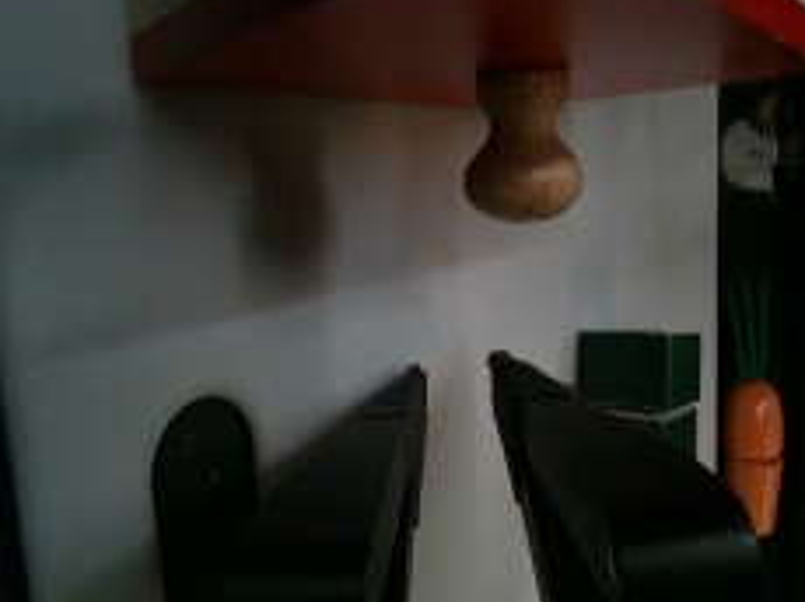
[request] The small box seen at 631,369, length end to end, in centimeters? Leave out the unit.
[reply] 4.2
[request] Can you tell me whether the round wooden knob seen at 523,169 or the small box seen at 631,369 is closer to the camera?
[reply] round wooden knob
[request] Please determine how far apart the round wooden knob seen at 523,169 and the small box seen at 631,369 are. (in centimeters) Leave out the unit.
[reply] 11.1
